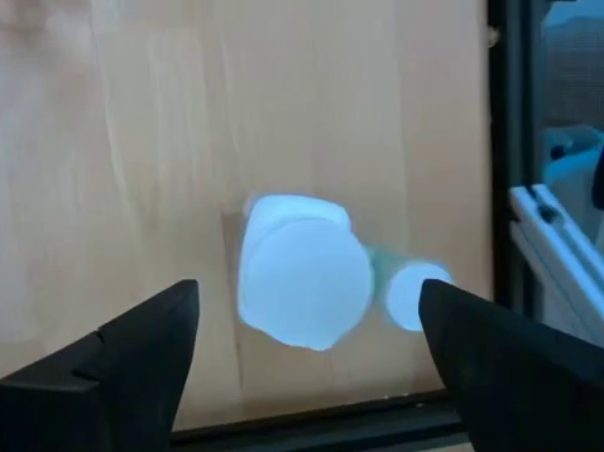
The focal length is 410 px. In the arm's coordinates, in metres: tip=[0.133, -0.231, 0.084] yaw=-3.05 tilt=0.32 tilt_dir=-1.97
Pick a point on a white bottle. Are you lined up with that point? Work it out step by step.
White bottle: pixel (302, 273)
Where the gripper would land: (298, 293)
Gap right in the image ≈ 0.001 m
Gap up in the image ≈ 0.006 m
Image right, in the arm's axes = (cos(yaw), sin(yaw)) = (cos(-3.05), sin(-3.05)) = (-0.996, -0.091)
Image up, in the arm's axes = (-sin(yaw), cos(yaw)) = (0.091, -0.996)
Move = gap right × image right + gap up × image up = 0.001 × (-0.996, -0.091) + 0.006 × (0.091, -0.996) = (0.000, -0.006) m
New position = tip + move = (0.133, -0.231) + (0.000, -0.006) = (0.133, -0.237) m
Length of the move = √(0.000² + (-0.006)²) = 0.006 m
Lined up (within 0.02 m)? 0.006 < 0.02, so yes
